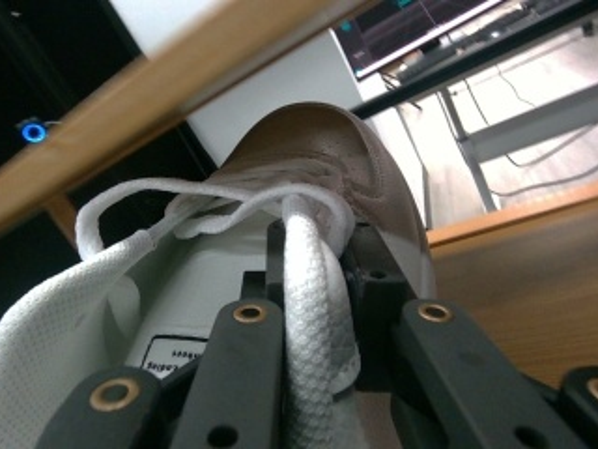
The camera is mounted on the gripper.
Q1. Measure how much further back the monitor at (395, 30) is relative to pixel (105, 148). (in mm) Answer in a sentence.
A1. Depth difference is 1537 millimeters.

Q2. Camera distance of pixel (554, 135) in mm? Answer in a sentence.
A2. I'd say 1598 millimeters.

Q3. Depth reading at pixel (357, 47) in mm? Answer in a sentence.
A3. I'd say 1665 millimeters.

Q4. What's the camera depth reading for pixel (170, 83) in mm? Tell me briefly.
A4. 77 millimeters from the camera.

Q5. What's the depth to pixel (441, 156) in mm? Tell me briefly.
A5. About 2601 millimeters.

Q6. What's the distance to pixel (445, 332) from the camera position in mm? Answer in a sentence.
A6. It's roughly 71 millimeters from the lens.

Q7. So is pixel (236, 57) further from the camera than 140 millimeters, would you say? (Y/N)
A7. N

